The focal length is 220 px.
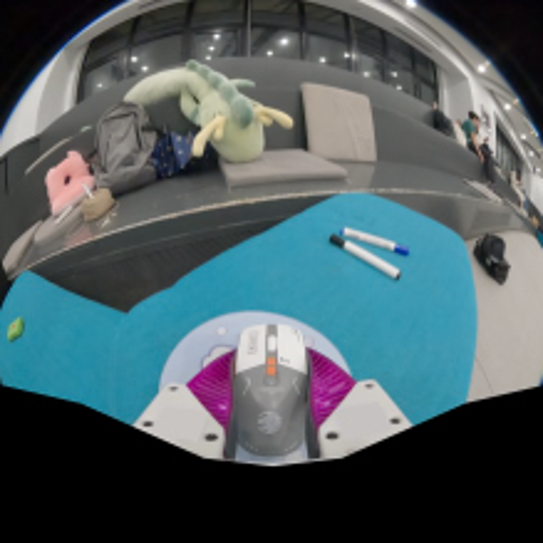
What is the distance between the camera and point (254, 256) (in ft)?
1.215

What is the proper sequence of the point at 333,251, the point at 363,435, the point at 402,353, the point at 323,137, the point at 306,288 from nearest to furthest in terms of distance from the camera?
1. the point at 363,435
2. the point at 402,353
3. the point at 306,288
4. the point at 333,251
5. the point at 323,137

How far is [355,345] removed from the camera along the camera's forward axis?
0.762 ft

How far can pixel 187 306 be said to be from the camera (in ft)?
0.928

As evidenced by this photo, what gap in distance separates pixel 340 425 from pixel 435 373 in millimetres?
222

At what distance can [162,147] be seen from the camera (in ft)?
2.391

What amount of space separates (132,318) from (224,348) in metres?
0.153

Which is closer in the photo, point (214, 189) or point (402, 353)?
point (402, 353)

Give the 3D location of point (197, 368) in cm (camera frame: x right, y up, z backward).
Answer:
(-7.9, -10.3, -20.6)

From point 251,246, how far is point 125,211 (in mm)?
509

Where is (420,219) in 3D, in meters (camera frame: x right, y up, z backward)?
(0.432, 0.150, -0.508)

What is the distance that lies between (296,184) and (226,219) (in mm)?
266

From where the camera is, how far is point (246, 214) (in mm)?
587

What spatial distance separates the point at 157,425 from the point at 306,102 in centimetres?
124.2

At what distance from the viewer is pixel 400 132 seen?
1.123m

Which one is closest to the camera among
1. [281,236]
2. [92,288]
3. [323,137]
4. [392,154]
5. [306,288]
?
[306,288]

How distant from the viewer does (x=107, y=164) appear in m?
0.623

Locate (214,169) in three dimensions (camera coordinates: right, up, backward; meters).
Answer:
(-0.253, 0.450, -0.866)

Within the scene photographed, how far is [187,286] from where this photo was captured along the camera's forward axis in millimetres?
314

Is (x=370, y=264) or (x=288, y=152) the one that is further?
(x=288, y=152)

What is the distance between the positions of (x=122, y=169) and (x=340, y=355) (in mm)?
950

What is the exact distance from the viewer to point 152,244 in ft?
1.776

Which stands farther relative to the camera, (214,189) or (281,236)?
(214,189)
